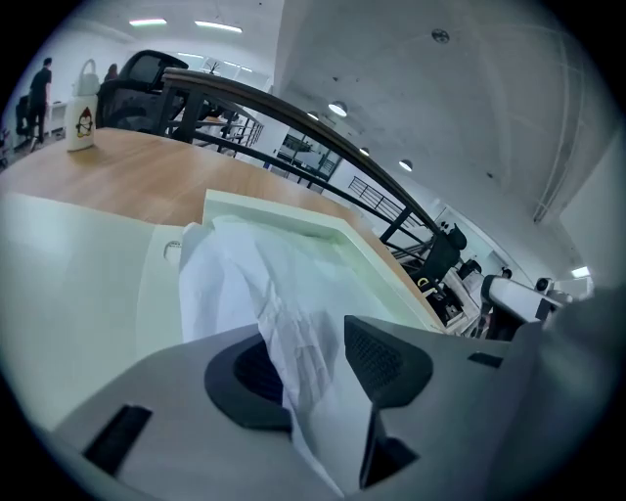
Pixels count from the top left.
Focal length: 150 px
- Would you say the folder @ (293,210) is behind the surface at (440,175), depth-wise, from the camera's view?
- No
